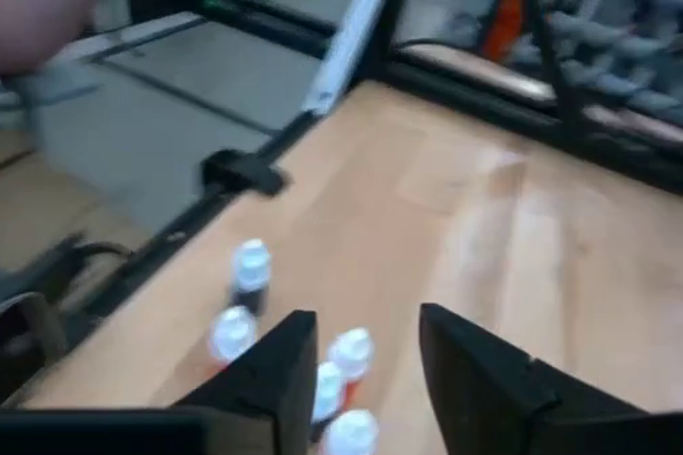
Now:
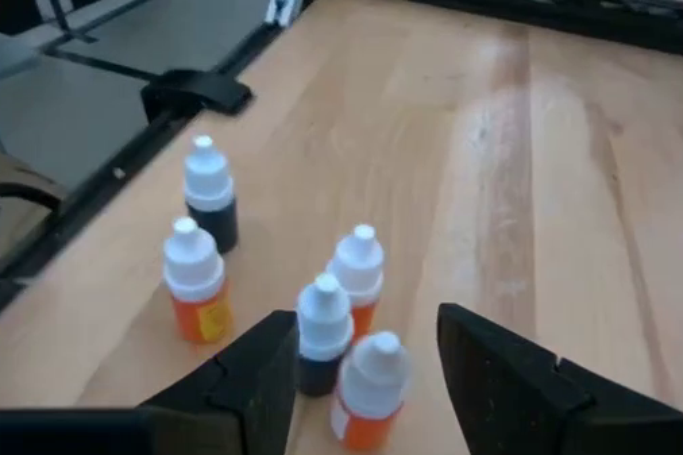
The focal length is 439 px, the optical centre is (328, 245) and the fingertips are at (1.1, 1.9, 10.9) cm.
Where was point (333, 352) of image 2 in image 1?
[324, 415]
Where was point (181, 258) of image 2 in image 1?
[228, 334]
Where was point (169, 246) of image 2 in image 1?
[220, 326]
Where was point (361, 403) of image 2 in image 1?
out of view
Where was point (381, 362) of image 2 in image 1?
[356, 431]
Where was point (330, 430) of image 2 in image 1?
out of view
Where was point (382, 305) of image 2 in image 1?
[364, 385]
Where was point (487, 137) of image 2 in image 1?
[474, 244]
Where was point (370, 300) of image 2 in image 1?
[357, 379]
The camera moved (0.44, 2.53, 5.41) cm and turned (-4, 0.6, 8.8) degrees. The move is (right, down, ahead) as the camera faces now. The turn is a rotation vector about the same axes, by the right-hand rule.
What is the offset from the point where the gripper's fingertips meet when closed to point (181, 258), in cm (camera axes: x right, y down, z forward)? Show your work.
Same point in image 1: (228, 334)
Lens distortion: small
Without the rotation = (228, 334) rotated by (4, -0.6, -8.8) degrees = (237, 317)
Shift in y = 317 - 258 = 59 px
Pixels from centre = 317 - 245 = 72 px
Depth = (focal length · move down - pixels from centre · move ahead) / shift = (439 · 2.53 - 72 · 5.41) / 59 = (1110.67 - 389.52) / 59 = 721.15 / 59 = 12.2 cm
Right of the camera = (x - centre x) · depth / focal length = (181 - 328) · 12.2 / 439 = -4.1 cm
Down from the camera = (y - centre y) · depth / focal length = (258 - 245) · 12.2 / 439 = 0.4 cm
From the fingertips = (right, down, depth) - fingertips = (-4.1, 0.4, 12.2) - (1.1, 1.9, 10.9) = (-5.2, -1.5, 1.3) cm
Would closing now pinch that exact spot? no
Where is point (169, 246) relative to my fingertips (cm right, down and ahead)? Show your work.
Same point in image 1: (220, 326)
Lens distortion: small
Without the rotation = (220, 326) rotated by (4, -0.6, -8.8) degrees = (228, 311)
Shift in y = 311 - 246 = 65 px
Pixels from centre = 311 - 245 = 66 px
Depth = (focal length · move down - pixels from centre · move ahead) / shift = (439 · 2.53 - 66 · 5.41) / 65 = (1110.67 - 357.06) / 65 = 753.61 / 65 = 11.6 cm
Right of the camera = (x - centre x) · depth / focal length = (169 - 328) · 11.6 / 439 = -4.2 cm
Down from the camera = (y - centre y) · depth / focal length = (246 - 245) · 11.6 / 439 = 0.0 cm
From the fingertips = (right, down, depth) - fingertips = (-4.2, 0.0, 11.6) - (1.1, 1.9, 10.9) = (-5.3, -1.9, 0.7) cm
Would closing now pinch that exact spot? no
